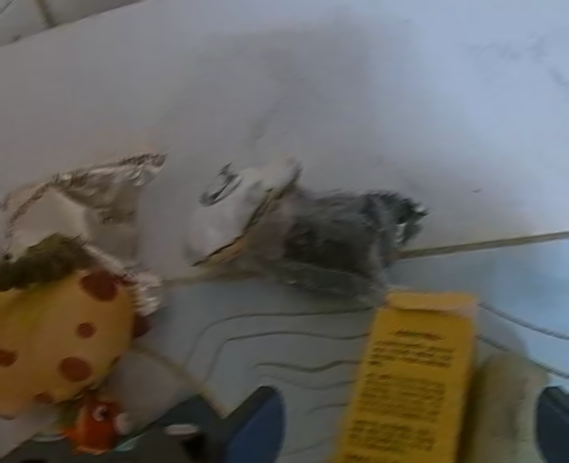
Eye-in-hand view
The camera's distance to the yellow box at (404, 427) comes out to 6in.
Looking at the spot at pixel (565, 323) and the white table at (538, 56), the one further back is the white table at (538, 56).
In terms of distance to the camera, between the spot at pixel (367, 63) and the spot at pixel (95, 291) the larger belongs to the spot at pixel (367, 63).
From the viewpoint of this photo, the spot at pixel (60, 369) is 8in away.
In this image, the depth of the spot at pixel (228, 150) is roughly 12in.
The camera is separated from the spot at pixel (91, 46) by 18in.
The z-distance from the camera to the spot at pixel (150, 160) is 11in.
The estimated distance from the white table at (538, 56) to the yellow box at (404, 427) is 9in.
